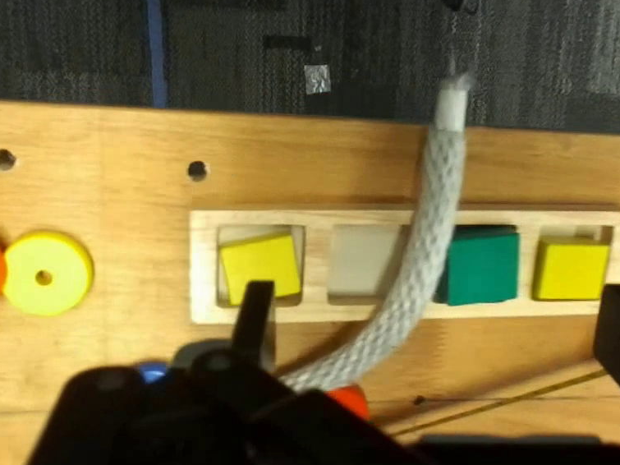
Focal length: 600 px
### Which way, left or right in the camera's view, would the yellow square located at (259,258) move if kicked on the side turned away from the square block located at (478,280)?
right

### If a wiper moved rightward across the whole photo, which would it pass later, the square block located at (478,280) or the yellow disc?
the square block

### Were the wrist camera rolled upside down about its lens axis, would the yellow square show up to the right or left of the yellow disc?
left

